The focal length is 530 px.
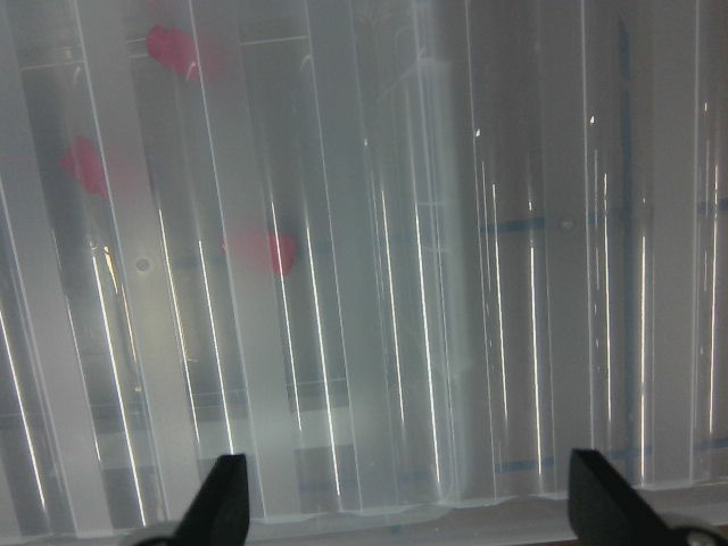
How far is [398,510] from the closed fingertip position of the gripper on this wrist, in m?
0.211

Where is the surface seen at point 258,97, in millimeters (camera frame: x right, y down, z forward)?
(-64, -98, 299)

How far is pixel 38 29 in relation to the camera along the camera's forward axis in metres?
0.291

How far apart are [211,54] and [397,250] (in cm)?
15.4

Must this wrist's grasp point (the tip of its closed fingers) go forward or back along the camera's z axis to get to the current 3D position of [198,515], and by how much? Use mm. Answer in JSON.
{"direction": "back", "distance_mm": 47}

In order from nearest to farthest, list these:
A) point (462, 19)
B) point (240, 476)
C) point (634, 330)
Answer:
1. point (240, 476)
2. point (462, 19)
3. point (634, 330)

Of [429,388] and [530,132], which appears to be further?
[429,388]

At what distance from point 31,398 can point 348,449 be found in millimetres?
203

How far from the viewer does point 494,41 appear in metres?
0.296

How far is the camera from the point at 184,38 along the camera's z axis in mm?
293

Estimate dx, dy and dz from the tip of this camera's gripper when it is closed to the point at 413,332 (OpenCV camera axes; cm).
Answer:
(1.6, -2.1, 16.7)

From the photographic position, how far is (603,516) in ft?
0.405

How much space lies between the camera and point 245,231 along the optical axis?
313 mm

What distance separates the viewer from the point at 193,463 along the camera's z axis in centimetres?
33.9

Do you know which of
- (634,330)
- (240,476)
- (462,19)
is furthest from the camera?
(634,330)

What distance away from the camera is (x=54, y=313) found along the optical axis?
0.320 m

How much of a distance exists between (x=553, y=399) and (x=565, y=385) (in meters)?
0.012

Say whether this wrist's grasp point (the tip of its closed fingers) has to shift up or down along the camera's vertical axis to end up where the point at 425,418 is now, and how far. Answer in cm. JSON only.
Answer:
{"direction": "down", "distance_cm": 3.5}

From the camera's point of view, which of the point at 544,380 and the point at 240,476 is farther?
the point at 544,380

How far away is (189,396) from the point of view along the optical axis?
33.1 cm

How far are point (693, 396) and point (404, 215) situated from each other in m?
0.220

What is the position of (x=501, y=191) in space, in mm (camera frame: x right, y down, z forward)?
(77, -46, 311)

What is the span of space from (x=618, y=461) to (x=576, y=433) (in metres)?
0.035

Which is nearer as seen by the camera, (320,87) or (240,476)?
(240,476)

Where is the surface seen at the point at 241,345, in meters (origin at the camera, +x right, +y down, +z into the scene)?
(-0.080, 0.047, 0.326)

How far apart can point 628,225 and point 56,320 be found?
0.352 meters

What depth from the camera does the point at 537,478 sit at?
13.56 inches
